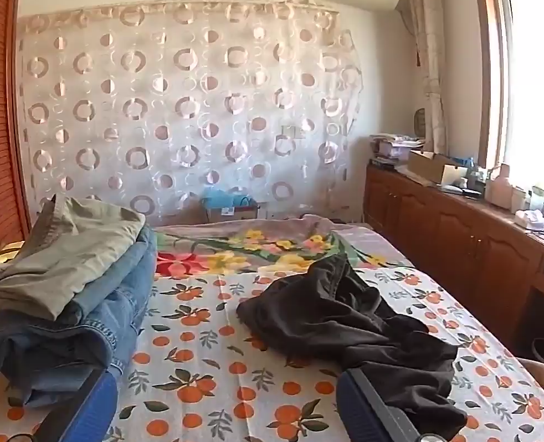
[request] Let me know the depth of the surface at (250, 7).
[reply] About 189.6 cm from the camera.
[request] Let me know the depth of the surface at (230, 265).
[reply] About 117.0 cm from the camera.
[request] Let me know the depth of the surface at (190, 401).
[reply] About 29.2 cm from the camera.
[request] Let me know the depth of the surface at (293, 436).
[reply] About 26.3 cm from the camera.
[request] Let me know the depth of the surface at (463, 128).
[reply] About 195.1 cm from the camera.
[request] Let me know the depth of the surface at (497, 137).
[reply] About 177.7 cm from the camera.
